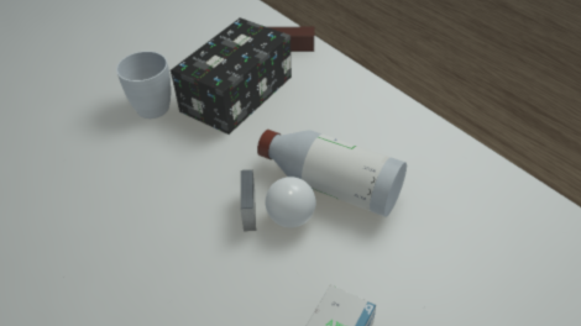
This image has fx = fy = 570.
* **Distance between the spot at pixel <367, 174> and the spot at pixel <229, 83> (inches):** 7 inches
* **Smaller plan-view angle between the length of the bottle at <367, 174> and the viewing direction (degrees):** 60°
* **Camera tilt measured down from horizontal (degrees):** 45°
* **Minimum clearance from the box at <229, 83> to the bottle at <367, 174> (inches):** 2 inches
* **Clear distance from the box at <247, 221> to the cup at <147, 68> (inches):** 6 inches
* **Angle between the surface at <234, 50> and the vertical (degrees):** 90°
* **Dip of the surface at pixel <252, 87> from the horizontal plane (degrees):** 90°
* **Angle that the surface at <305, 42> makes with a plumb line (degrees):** 1°
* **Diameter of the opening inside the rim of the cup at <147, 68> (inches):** 2 inches
